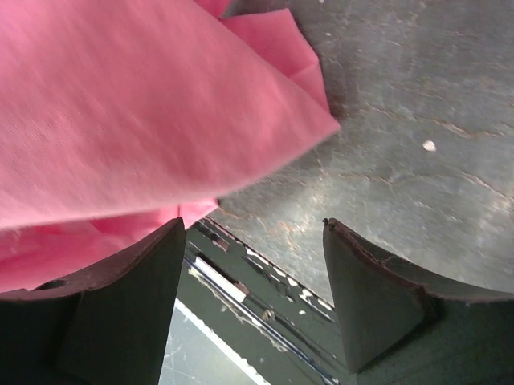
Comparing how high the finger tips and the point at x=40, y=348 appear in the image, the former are higher.
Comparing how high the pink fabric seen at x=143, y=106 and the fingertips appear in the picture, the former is higher.
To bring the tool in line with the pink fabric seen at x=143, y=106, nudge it left.
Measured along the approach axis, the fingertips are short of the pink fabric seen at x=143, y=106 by 6 centimeters.
